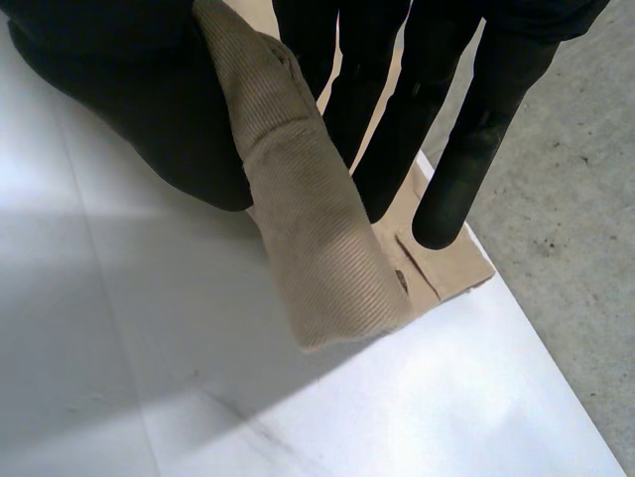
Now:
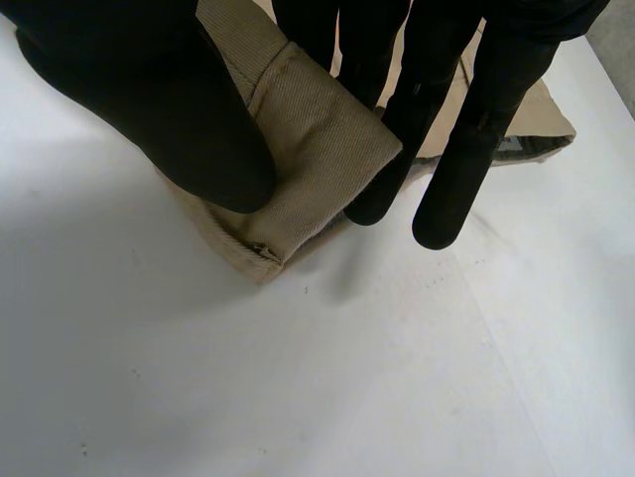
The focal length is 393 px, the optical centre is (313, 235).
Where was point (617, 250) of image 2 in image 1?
[483, 423]
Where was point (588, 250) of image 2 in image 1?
[447, 436]
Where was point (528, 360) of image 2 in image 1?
out of view
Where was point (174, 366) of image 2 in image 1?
out of view
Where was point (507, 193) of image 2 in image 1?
[323, 368]
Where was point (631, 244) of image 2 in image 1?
[498, 408]
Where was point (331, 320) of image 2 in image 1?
out of view
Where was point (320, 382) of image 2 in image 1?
out of view
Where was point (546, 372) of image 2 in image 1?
out of view
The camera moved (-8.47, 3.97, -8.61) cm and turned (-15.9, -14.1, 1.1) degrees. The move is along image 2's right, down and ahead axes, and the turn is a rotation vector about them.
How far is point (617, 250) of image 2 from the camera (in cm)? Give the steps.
In image 1: (483, 423)
Lens distortion: small
Corrected for the turn = (483, 423) rotated by (15.9, 14.1, -1.1) degrees = (594, 314)
Parallax in y = 314 - 250 = 64 px
Pixels from centre = 314 - 235 = 79 px
Depth = (focal length × move down - pixels from centre × move ahead) / parallax = (393 × 3.97 - 79 × (-8.61)) / 64 = (1560.21 - (-680.19)) / 64 = 2240.4 / 64 = 35.0 cm
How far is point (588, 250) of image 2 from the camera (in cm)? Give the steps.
In image 1: (447, 436)
Lens distortion: small
Corrected for the turn = (447, 436) rotated by (15.9, 14.1, -1.1) degrees = (550, 324)
Parallax in y = 324 - 250 = 74 px
Pixels from centre = 324 - 235 = 89 px
Depth = (focal length × move down - pixels from centre × move ahead) / parallax = (393 × 3.97 - 89 × (-8.61)) / 74 = (1560.21 - (-766.29)) / 74 = 2326.5 / 74 = 31.4 cm
